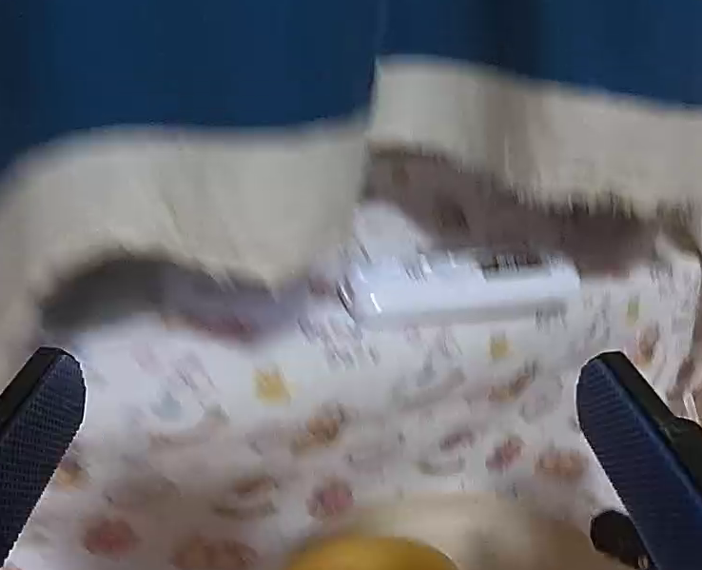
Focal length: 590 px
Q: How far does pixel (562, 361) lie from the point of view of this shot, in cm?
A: around 36.4 centimetres
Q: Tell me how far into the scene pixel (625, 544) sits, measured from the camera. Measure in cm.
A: around 19.8 centimetres
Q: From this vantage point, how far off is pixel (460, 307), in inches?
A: around 12.0 inches
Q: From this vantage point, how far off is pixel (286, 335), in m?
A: around 0.276 metres
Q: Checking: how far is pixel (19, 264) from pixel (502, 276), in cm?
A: around 24.1 centimetres
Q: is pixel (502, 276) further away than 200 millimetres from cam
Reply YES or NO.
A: YES
